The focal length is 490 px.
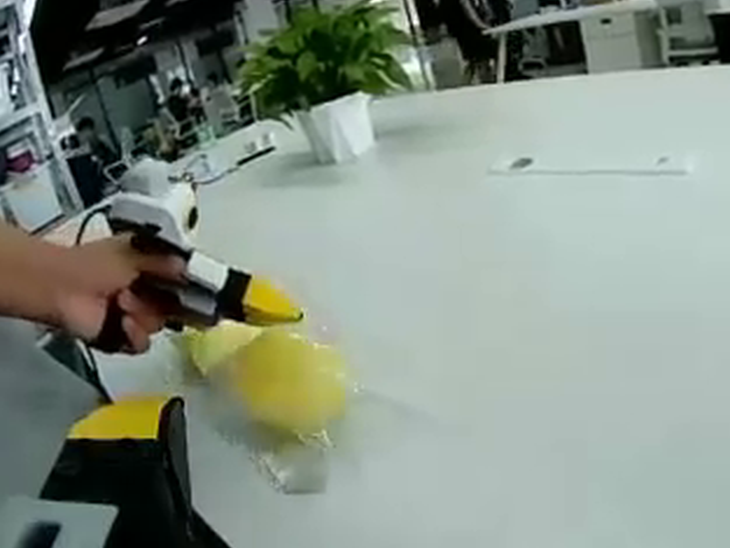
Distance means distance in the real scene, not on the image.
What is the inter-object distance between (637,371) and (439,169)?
53.9 centimetres

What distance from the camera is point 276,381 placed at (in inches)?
14.13

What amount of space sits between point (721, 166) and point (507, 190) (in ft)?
0.911

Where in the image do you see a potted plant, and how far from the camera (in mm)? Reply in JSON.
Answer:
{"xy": [332, 82], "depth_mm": 903}

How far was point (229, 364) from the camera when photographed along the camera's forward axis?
47.4cm

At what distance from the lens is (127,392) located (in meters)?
0.489

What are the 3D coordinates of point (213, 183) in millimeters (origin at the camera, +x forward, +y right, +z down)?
(1244, -407, -222)

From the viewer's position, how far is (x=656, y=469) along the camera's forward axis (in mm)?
223

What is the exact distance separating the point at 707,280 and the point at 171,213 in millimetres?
440

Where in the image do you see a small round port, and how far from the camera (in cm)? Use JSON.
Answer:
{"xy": [521, 164], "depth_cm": 66.8}

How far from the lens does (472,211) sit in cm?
59.2

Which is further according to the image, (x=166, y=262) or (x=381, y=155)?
(x=381, y=155)

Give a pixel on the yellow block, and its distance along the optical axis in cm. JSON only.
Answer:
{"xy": [285, 383], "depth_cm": 35.4}

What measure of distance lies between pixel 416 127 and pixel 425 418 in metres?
0.845

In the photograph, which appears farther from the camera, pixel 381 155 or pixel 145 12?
pixel 145 12

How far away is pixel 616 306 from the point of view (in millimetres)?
348

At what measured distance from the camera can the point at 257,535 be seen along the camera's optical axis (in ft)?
0.945

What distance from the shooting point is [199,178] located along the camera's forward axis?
53.13 inches

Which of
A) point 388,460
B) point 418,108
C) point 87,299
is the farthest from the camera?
point 418,108

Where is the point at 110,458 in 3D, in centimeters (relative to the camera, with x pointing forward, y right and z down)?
(8.8, -5.5, 4.0)
